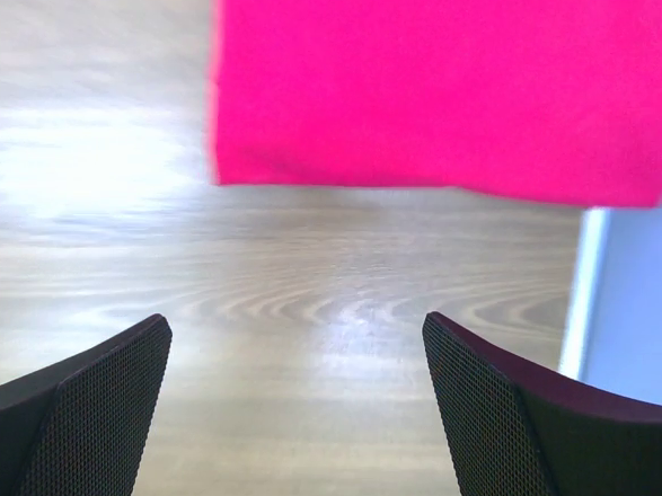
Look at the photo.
What left-right shift would put the TCP in line with the cloth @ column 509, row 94?
Right by 11.4 centimetres.
What's the remaining forward stroke to the cloth?
14.4 centimetres.
